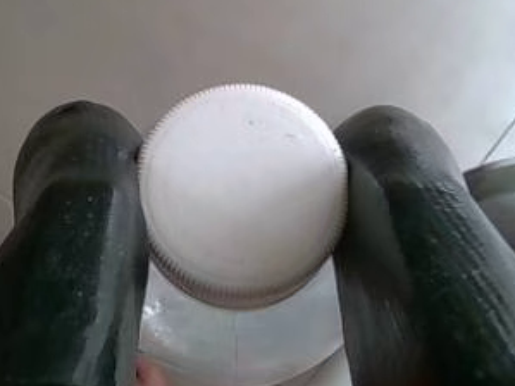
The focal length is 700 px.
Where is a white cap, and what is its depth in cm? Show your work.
Pixel: (241, 166)
Edges: (242, 85), (242, 307)
Size in pixels = 307 - 85 = 222 px
Real size: about 2.9 cm
Distance from the camera = focal length * real size / size in pixels = 700 * 2.9 / 222 = 9.1 cm
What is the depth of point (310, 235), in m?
0.086
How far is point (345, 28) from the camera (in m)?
0.627
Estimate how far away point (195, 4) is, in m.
0.647
